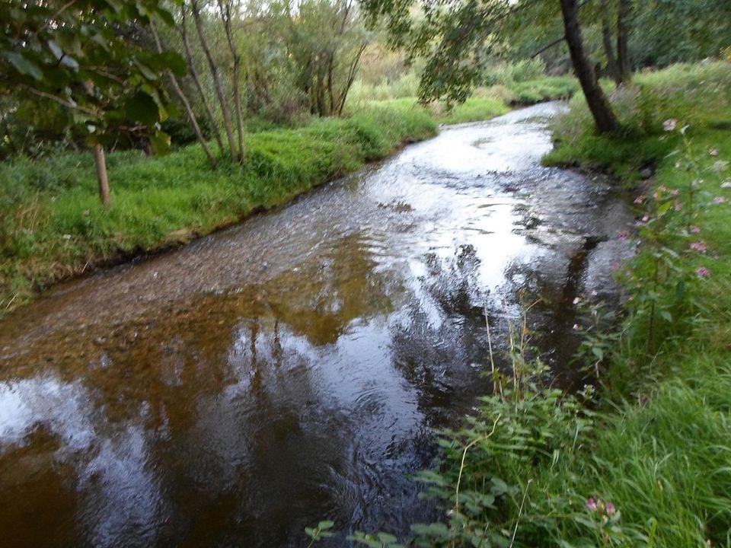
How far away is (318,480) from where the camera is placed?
3262 mm

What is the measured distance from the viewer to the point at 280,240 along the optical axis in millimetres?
8250

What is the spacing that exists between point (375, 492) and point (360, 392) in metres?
1.09

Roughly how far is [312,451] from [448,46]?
9464 mm

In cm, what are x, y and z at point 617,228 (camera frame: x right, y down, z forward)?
(371, -67, 715)

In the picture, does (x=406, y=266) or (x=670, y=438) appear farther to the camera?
(x=406, y=266)

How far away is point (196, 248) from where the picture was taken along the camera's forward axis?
8.25 metres

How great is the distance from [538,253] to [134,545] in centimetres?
563

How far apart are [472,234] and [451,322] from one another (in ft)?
9.86

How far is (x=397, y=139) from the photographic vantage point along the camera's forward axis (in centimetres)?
1636

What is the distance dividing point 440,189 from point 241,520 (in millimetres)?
8842

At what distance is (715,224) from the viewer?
16.5ft

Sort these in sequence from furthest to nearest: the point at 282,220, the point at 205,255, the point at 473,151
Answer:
the point at 473,151 > the point at 282,220 > the point at 205,255

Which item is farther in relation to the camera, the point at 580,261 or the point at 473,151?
the point at 473,151

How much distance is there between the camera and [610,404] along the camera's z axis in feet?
10.9

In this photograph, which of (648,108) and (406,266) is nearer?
(406,266)

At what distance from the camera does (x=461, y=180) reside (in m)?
11.3

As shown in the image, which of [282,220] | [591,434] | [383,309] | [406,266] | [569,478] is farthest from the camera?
[282,220]

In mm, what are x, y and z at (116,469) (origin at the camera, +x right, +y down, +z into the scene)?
(-1801, 1410, 3508)

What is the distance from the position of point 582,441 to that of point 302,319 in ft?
11.1

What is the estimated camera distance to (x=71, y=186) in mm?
8852

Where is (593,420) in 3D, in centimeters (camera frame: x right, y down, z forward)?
(141, 91, 301)

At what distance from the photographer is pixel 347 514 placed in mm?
2980
